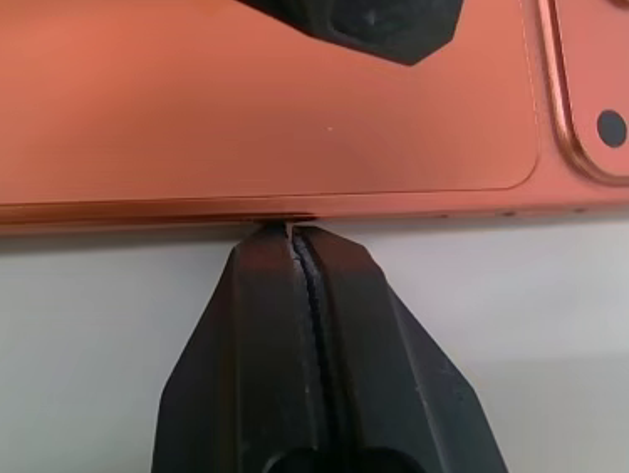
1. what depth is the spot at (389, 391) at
2.5 in
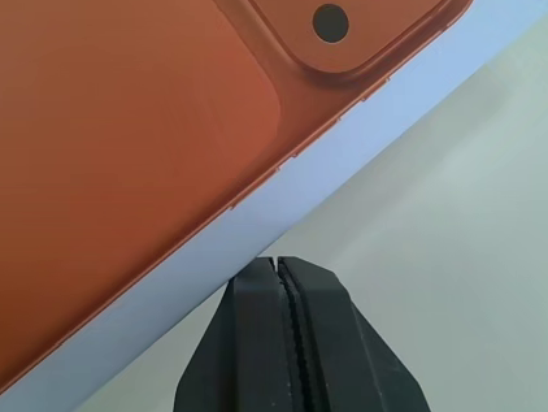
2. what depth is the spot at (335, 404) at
2.4 in
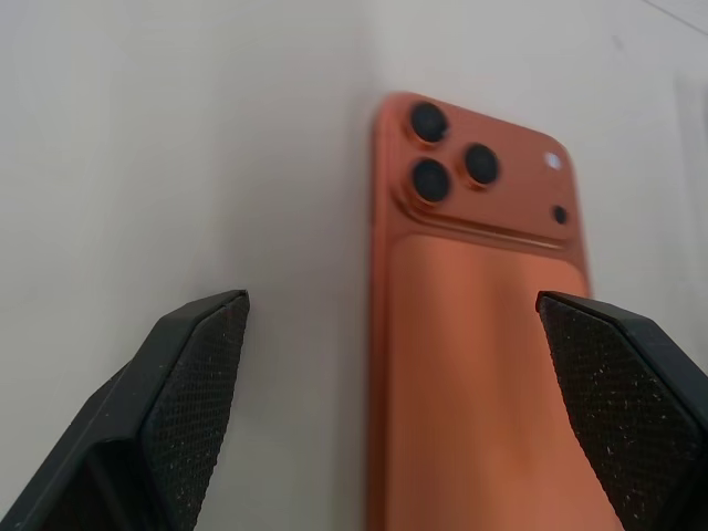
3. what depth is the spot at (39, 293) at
3.3 in
